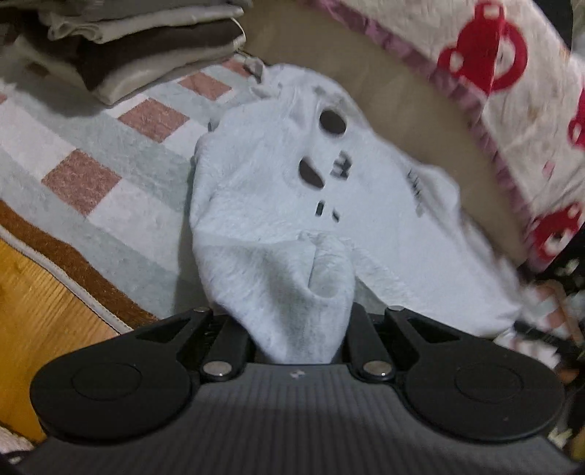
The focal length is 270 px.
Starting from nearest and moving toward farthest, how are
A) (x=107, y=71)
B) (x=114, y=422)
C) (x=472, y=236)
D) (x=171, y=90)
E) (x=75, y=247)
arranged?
(x=114, y=422), (x=75, y=247), (x=107, y=71), (x=171, y=90), (x=472, y=236)

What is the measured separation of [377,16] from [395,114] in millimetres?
230

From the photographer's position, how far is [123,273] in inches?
7.52

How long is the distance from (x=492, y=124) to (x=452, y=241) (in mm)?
293

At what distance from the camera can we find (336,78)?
528 millimetres

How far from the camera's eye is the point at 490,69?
0.394 metres

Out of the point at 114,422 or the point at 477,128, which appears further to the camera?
the point at 477,128

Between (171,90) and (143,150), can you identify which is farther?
(171,90)

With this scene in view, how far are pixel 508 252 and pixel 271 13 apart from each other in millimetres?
950

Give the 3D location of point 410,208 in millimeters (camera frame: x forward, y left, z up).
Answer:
(482, -210, 48)

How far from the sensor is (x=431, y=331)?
0.265 ft

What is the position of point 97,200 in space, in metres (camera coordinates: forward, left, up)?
(0.209, 0.193, 0.032)

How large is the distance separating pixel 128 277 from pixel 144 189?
0.098 meters

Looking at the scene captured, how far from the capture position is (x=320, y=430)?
0.145ft

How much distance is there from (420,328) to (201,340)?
0.244 feet

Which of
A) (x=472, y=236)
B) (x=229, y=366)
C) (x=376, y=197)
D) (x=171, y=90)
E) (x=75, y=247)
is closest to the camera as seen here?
(x=229, y=366)

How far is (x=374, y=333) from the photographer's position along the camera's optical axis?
3.21 inches

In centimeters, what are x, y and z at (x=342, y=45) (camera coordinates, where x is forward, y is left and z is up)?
(47.2, -9.2, 39.7)

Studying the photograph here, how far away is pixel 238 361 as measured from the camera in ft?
0.217

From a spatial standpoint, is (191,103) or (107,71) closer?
(107,71)

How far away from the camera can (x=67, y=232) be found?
0.584 ft

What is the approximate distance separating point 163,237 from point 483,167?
2.261 ft

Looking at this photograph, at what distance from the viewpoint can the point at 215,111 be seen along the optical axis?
361 millimetres
